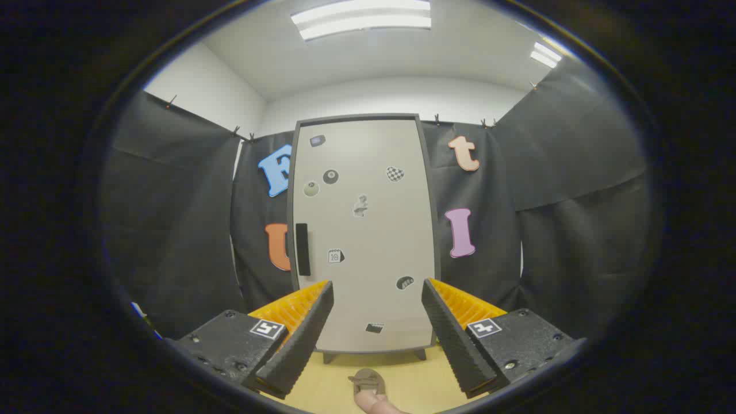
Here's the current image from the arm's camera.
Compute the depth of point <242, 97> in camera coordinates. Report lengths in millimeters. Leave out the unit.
1482
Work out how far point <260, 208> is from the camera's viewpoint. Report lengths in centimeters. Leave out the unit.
115.9
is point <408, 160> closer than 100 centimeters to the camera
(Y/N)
Y
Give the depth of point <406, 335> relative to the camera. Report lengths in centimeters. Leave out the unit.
44.7
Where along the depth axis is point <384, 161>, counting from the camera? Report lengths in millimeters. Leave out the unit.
493
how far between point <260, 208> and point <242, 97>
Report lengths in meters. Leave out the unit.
1.926
